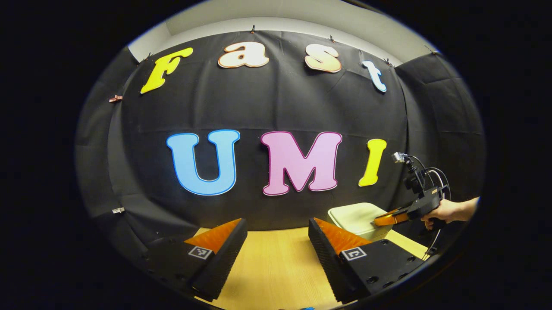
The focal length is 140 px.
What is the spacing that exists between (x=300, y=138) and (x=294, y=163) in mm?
117

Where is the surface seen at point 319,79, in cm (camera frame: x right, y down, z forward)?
(18.9, -40.5, 50.5)

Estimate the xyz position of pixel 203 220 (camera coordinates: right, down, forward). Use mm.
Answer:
(-359, 344, 543)

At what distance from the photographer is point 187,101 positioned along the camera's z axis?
0.43 metres

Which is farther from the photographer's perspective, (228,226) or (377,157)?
(377,157)

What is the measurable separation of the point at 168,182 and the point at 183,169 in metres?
0.13

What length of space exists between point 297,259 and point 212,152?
0.61 meters

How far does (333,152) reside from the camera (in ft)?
1.86

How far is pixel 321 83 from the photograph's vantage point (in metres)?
0.51

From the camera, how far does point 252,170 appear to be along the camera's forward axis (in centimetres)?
54.4

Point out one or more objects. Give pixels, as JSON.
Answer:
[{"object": "counter", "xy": [276, 267]}]

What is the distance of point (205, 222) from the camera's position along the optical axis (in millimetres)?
550

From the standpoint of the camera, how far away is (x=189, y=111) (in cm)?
44.2

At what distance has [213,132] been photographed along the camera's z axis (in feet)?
1.55

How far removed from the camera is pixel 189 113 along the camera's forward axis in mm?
443

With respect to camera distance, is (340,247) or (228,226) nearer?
(340,247)

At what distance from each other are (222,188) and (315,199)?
0.42 meters

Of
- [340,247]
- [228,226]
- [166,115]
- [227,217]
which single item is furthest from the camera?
[227,217]
